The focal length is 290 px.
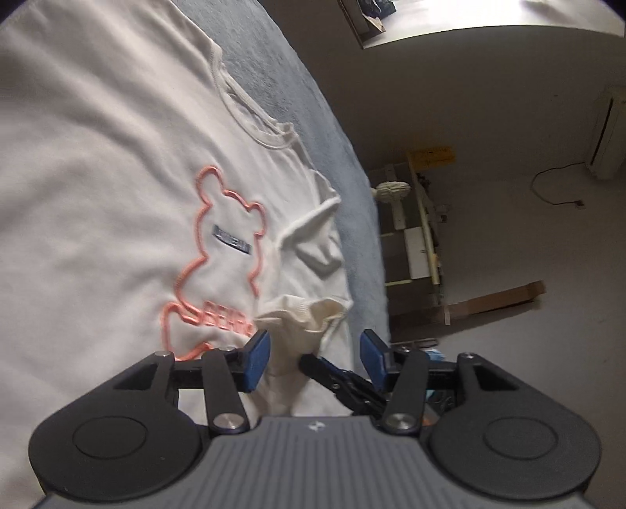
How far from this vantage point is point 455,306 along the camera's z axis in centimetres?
159.3

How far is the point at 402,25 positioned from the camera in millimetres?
1073

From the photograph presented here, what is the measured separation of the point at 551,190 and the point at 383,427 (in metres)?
2.426

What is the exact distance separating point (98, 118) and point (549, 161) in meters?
2.468

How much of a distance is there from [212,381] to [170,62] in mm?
276

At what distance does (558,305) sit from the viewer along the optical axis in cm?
139.4

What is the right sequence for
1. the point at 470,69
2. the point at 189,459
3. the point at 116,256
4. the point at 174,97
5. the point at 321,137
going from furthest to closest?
the point at 470,69, the point at 321,137, the point at 174,97, the point at 116,256, the point at 189,459

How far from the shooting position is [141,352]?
151mm

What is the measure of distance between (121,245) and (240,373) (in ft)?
0.394

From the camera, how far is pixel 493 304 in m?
1.508

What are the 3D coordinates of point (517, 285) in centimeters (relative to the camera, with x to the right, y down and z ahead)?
(131.9, 11.4, 156.6)

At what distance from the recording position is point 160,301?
0.175 meters

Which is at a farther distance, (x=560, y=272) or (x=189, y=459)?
(x=560, y=272)

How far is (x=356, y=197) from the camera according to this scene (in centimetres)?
73.9

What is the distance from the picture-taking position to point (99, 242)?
0.137 meters

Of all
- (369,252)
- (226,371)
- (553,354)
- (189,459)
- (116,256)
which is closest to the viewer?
(189,459)

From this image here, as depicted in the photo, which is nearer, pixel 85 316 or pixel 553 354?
pixel 85 316

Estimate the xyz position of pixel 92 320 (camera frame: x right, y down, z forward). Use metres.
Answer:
(-0.122, 0.029, 0.125)

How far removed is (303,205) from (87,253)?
33.0 cm

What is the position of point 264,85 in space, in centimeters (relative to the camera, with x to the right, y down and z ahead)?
(-7.6, -28.2, 38.4)

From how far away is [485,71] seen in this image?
1.074 metres

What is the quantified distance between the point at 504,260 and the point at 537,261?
257 mm

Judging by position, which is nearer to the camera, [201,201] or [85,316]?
[85,316]
